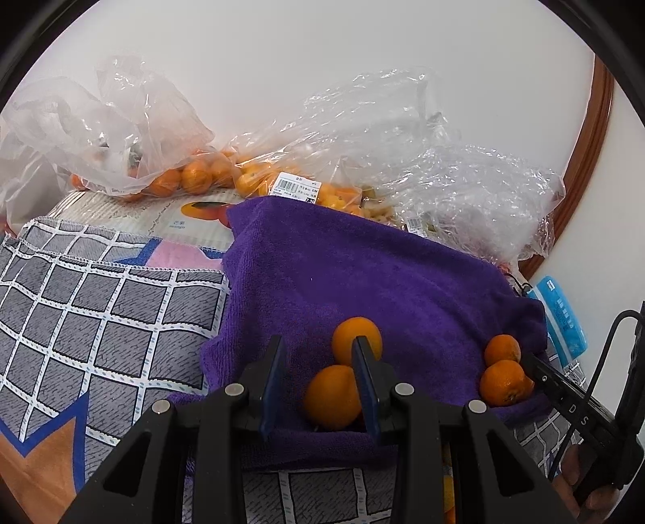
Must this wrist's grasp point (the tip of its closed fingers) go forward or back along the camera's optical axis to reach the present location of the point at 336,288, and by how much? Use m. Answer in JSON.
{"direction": "forward", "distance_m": 0.076}

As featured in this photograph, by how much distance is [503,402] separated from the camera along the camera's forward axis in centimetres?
13.7

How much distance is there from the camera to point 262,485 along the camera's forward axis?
3.52 inches

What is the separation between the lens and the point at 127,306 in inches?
5.19

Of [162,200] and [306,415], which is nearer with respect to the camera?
[306,415]

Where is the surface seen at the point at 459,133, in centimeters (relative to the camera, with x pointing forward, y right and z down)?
(31.9, 24.0, -25.1)

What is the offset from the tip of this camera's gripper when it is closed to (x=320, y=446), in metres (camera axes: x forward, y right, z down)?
(-0.044, 0.001, 0.034)

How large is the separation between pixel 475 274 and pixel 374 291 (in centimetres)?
17.3

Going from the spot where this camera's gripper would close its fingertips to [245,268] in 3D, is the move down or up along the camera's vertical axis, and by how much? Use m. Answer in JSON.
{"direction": "up", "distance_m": 0.042}

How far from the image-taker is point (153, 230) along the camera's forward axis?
0.190 m

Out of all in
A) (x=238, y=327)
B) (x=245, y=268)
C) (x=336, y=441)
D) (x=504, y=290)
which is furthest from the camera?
(x=504, y=290)

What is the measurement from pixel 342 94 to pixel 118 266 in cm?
28.6

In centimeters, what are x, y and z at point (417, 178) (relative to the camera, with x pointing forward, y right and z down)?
(28.5, 12.9, -13.2)

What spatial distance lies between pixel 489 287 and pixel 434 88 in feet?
1.028

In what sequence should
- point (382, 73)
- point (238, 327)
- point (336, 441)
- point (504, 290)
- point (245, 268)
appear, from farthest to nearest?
point (504, 290) > point (382, 73) > point (245, 268) > point (238, 327) > point (336, 441)

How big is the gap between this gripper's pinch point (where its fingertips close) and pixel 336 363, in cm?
3.2

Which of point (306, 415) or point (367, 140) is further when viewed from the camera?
point (367, 140)

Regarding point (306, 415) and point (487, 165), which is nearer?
point (306, 415)

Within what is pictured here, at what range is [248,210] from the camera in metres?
0.215

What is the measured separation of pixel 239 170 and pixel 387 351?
0.262m

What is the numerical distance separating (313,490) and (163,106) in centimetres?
30.2

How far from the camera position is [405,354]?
0.178 metres

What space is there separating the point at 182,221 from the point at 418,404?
9.49 inches

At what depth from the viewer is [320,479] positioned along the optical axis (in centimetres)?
10.0

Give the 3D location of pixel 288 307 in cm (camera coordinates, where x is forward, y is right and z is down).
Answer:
(17.1, -2.1, 1.9)

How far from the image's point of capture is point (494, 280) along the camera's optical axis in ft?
0.921

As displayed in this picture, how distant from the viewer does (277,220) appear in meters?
0.205
